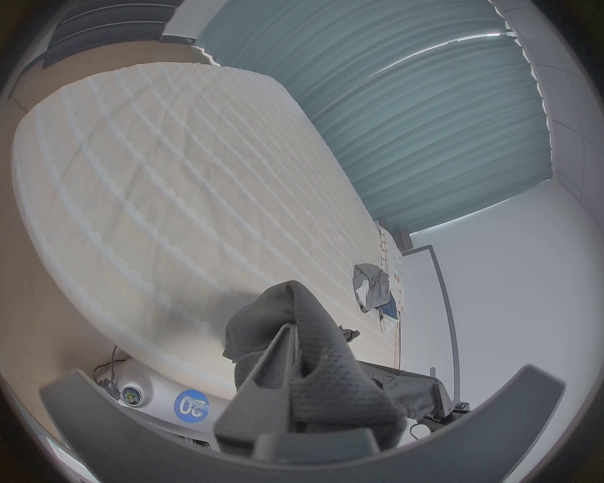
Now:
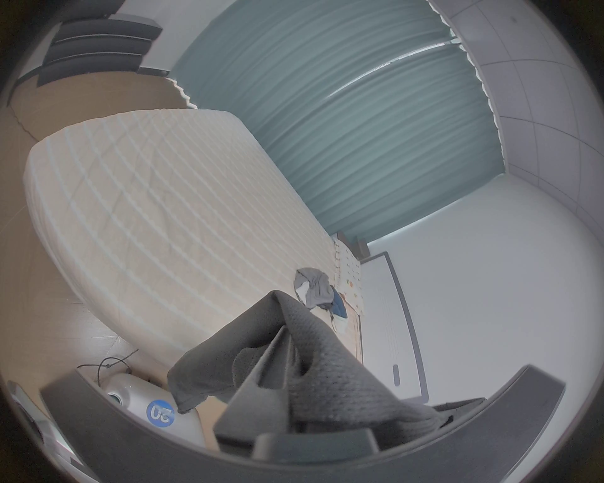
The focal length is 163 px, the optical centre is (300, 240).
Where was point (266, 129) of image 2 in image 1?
[307, 102]
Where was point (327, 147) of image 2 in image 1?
[378, 125]
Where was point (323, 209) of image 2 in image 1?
[367, 193]
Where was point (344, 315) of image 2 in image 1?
[395, 316]
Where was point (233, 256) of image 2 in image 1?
[299, 255]
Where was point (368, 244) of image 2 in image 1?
[411, 235]
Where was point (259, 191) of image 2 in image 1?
[314, 170]
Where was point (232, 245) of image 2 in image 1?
[297, 239]
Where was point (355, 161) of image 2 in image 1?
[407, 143]
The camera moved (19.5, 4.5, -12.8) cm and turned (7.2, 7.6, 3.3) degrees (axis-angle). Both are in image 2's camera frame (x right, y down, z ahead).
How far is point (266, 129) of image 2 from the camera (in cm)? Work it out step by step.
Match in image 1: (307, 102)
Lens distortion: too large to triangulate
Depth by eye ≈ 147.0 cm
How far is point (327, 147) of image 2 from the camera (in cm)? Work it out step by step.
Match in image 1: (378, 125)
Lens distortion: too large to triangulate
Depth by eye ≈ 149.7 cm
